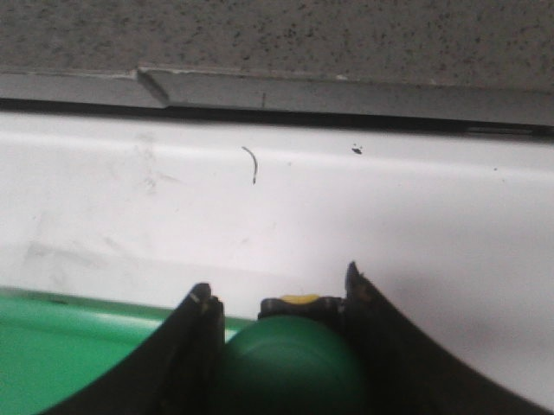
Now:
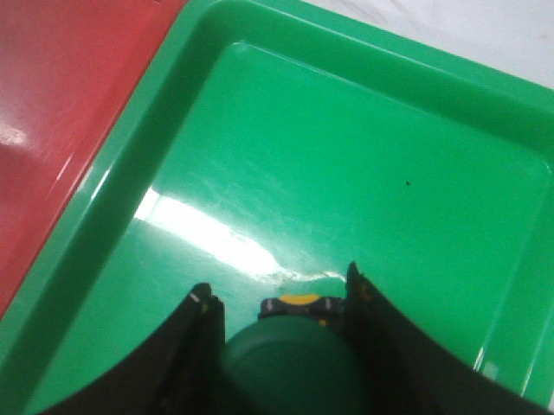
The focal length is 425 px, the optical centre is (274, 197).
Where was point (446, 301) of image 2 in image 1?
out of view
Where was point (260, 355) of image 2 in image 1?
moved
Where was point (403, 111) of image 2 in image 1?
hidden
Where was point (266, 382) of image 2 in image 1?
moved
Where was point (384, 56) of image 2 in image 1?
[90, 332]
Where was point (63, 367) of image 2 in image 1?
out of view
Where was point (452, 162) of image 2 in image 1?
hidden
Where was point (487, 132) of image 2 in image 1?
hidden
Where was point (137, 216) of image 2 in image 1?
out of view
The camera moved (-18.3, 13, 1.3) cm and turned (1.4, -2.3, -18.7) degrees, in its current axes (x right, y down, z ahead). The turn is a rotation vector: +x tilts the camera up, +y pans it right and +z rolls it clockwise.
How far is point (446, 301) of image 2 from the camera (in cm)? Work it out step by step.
Match in image 1: out of view, so can't triangulate
Depth: about 23.7 cm
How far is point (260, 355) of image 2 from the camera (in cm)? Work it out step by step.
Match in image 1: it moved, so can't triangulate
Depth: about 9.3 cm
